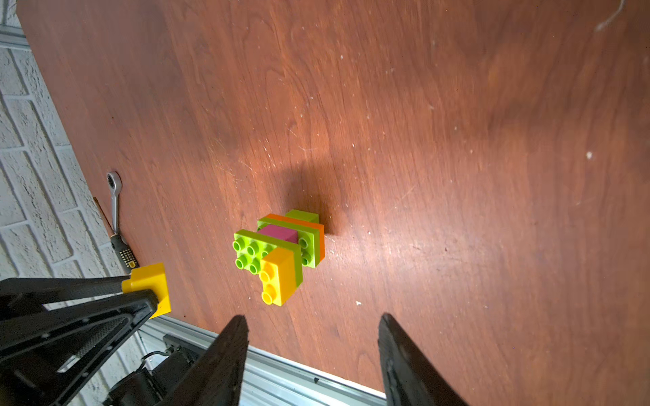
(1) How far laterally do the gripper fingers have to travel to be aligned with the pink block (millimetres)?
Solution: 34 mm left, more or less.
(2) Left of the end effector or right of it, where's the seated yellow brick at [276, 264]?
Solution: Confirmed: left.
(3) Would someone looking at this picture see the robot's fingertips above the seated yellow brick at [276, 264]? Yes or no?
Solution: No.
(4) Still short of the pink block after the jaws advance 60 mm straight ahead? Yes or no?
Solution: Yes
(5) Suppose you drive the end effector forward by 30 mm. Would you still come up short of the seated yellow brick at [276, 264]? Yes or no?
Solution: Yes
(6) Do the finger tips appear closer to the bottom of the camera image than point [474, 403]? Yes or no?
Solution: No.
